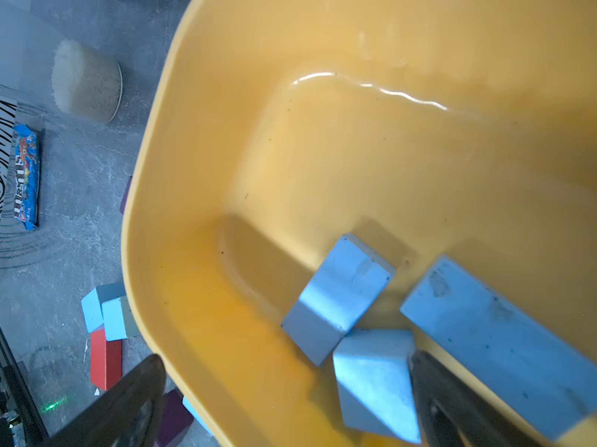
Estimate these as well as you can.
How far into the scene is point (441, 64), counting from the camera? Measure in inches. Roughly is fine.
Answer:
4 in
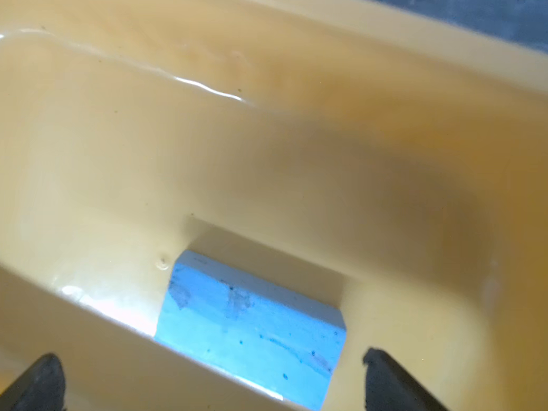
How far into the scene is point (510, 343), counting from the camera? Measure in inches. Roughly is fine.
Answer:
5 in
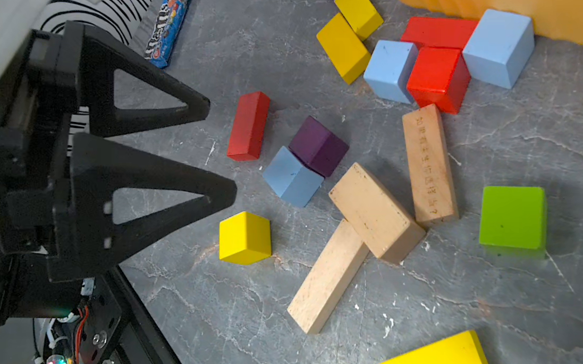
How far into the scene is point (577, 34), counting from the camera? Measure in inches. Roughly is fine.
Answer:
7 in
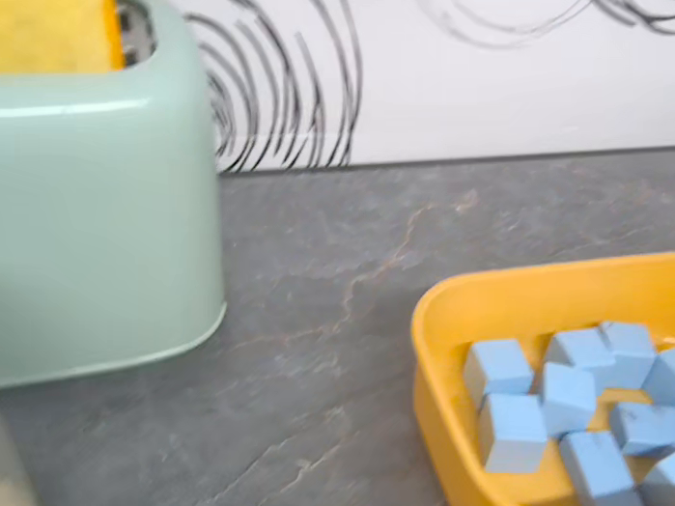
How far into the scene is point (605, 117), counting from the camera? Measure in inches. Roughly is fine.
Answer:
26 in
